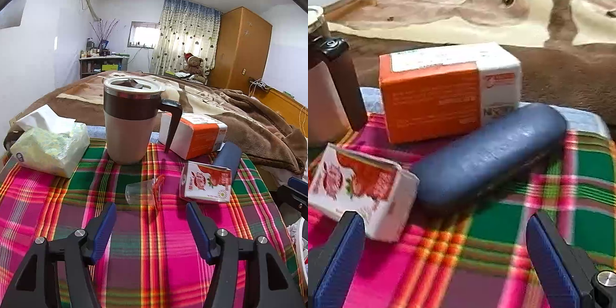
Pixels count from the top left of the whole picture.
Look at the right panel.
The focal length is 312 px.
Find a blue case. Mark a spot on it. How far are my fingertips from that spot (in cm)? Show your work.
Where the fingertips would meet: at (444, 226), depth ≈ 12.9 cm
Blue case: at (490, 155), depth ≈ 24.2 cm
Ahead = object depth - fingertip depth = 24.2 - 12.9 = 11.3 cm
Right of the fingertips ≈ 3.8 cm
Down from the fingertips ≈ -2.5 cm
Distance = √(ahead² + right² + down²) = √(11.3² + 3.8² + (-2.5)²) = 12.2 cm
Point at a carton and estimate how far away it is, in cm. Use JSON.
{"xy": [364, 190], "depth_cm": 20.5}
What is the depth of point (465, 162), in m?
0.24
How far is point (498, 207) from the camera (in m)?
0.23
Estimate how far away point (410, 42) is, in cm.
68.0
